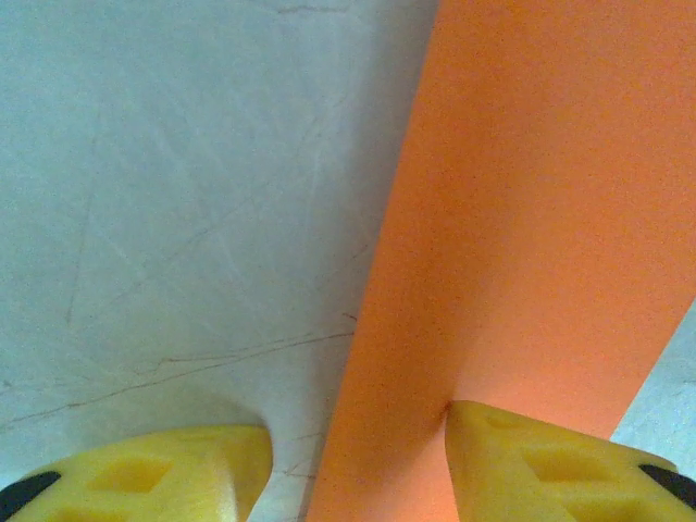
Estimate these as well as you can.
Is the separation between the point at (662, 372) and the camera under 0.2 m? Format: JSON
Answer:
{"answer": true}
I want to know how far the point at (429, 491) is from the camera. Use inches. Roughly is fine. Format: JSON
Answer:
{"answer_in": 4}
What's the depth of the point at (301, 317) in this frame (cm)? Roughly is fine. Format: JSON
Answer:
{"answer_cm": 6}
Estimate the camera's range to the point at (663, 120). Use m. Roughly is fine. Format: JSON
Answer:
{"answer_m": 0.06}
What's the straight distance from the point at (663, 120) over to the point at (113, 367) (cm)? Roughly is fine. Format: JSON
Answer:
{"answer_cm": 9}
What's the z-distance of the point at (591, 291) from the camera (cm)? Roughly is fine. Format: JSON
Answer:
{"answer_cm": 8}
